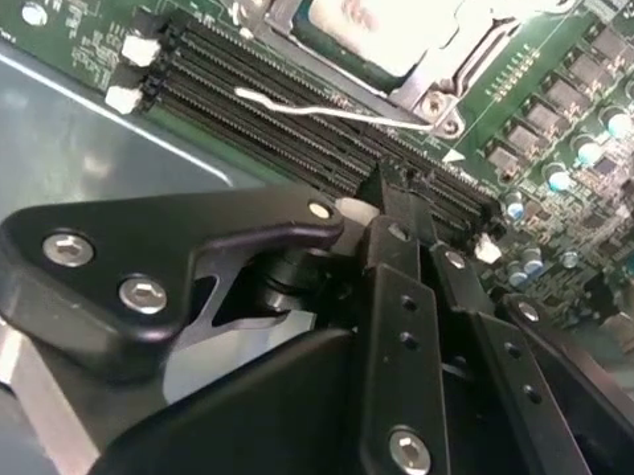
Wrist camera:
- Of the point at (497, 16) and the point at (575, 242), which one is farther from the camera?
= point at (575, 242)
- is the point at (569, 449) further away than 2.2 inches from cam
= yep
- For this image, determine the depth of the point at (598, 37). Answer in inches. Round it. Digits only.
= 6
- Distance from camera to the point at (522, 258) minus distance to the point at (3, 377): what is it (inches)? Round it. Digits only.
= 6
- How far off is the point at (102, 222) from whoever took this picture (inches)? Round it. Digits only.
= 3
